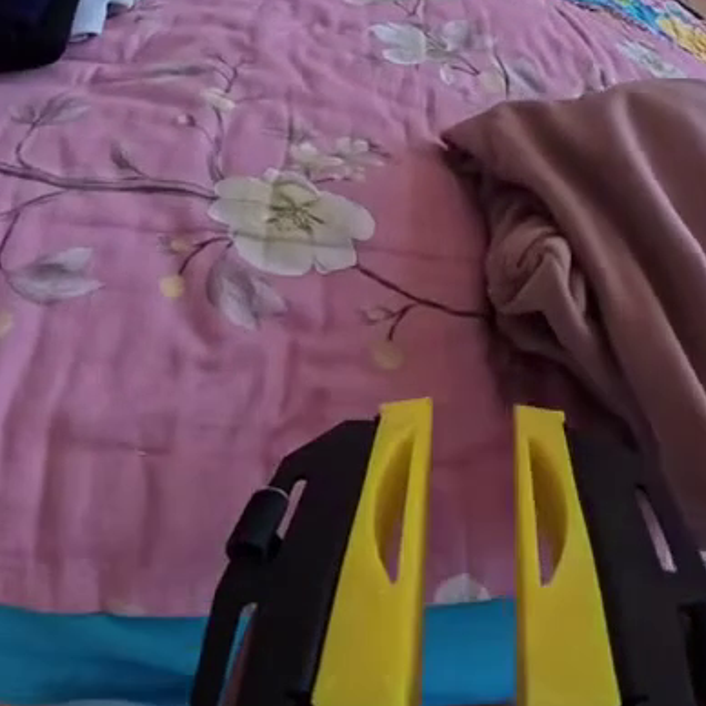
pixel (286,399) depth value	28 cm
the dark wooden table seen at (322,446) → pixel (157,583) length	no dark wooden table in view
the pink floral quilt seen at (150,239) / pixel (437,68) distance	36 cm
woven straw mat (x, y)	woven straw mat not visible
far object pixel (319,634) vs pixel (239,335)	pixel (239,335)
